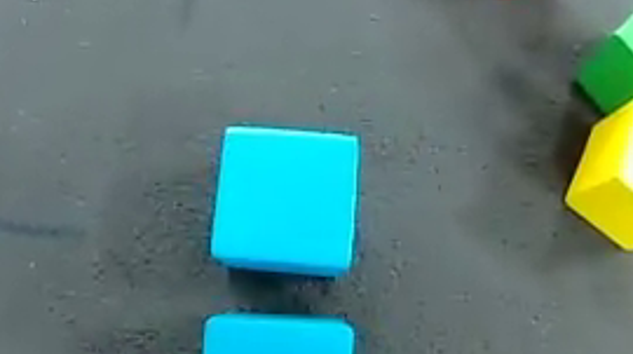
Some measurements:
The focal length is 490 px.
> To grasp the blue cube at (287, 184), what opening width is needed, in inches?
~1.2 inches
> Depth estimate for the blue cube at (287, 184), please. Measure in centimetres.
~10.9 centimetres
